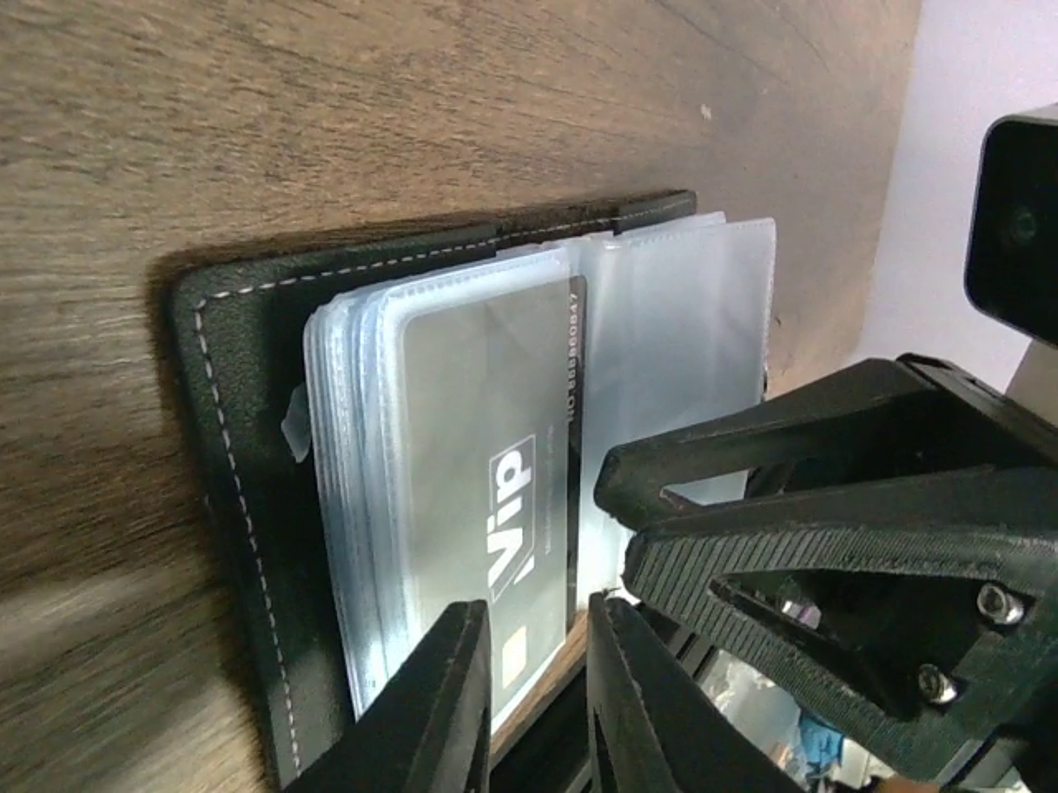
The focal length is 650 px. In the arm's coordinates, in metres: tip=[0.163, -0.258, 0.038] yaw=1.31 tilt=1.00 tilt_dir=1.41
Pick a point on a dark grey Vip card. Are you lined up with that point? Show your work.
Dark grey Vip card: pixel (480, 430)
Going straight down, the gripper lands at: (430, 591)
Gap right in the picture: about 0.014 m
Gap up in the picture: about 0.024 m
Picture right, in the arm's axes = (cos(yaw), sin(yaw)) = (cos(1.31), sin(1.31)) = (0.258, 0.966)
Picture up, in the arm's axes = (-sin(yaw), cos(yaw)) = (-0.966, 0.258)
Move = gap right * picture right + gap up * picture up = 0.014 * (0.258, 0.966) + 0.024 * (-0.966, 0.258) = (-0.020, 0.020) m
Target = tip + move = (0.163, -0.258) + (-0.020, 0.020) = (0.143, -0.238) m
Distance to move = sqrt((-0.020)^2 + 0.020^2) = 0.028 m
Lined up (within 0.02 m)? 0.028 >= 0.02, so no
